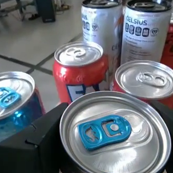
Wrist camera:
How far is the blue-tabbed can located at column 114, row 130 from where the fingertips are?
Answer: 2.5 centimetres
